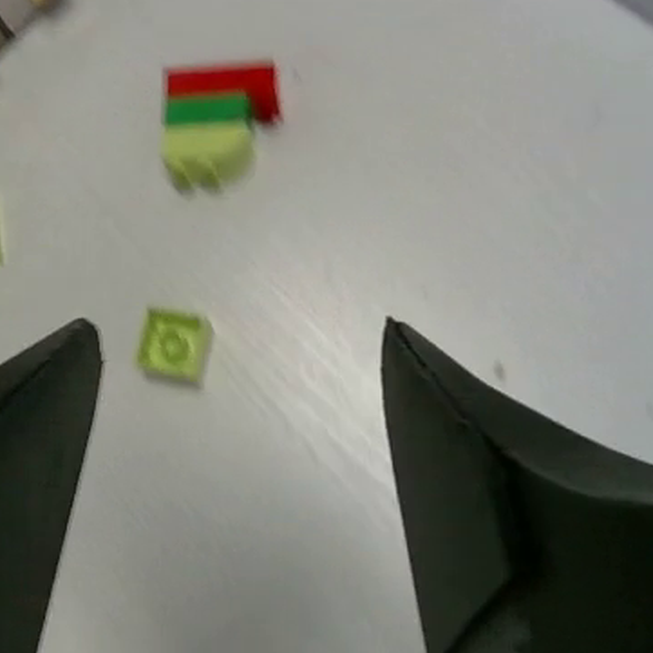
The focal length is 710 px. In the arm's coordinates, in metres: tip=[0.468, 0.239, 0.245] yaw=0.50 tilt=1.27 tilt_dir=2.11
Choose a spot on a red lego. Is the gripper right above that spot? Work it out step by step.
Red lego: pixel (255, 76)
Where the gripper would land: (301, 455)
Error right in the image ≈ -0.023 m
Error up in the image ≈ 0.200 m
Image right, in the arm's axes = (cos(yaw), sin(yaw)) = (cos(0.50), sin(0.50)) = (0.878, 0.479)
Image up, in the arm's axes = (-sin(yaw), cos(yaw)) = (-0.479, 0.878)
Move = error right × image right + error up × image up = -0.023 × (0.878, 0.479) + 0.200 × (-0.479, 0.878) = (-0.116, 0.165) m
Goal = tip + move = (0.468, 0.239) + (-0.116, 0.165) = (0.352, 0.404) m
Distance to move = √((-0.116)² + 0.165²) = 0.202 m
Lined up (within 0.02 m)? 0.202 ≥ 0.02, so no
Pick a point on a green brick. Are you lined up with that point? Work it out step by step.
Green brick: pixel (194, 107)
Where the gripper would land: (301, 455)
Error right in the image ≈ -0.057 m
Error up in the image ≈ 0.184 m
Image right, in the arm's axes = (cos(yaw), sin(yaw)) = (cos(0.50), sin(0.50)) = (0.878, 0.479)
Image up, in the arm's axes = (-sin(yaw), cos(yaw)) = (-0.479, 0.878)
Move = error right × image right + error up × image up = -0.057 × (0.878, 0.479) + 0.184 × (-0.479, 0.878) = (-0.138, 0.134) m
Goal = tip + move = (0.468, 0.239) + (-0.138, 0.134) = (0.330, 0.373) m
Distance to move = √((-0.138)² + 0.134²) = 0.192 m
Lined up (within 0.02 m)? 0.192 ≥ 0.02, so no
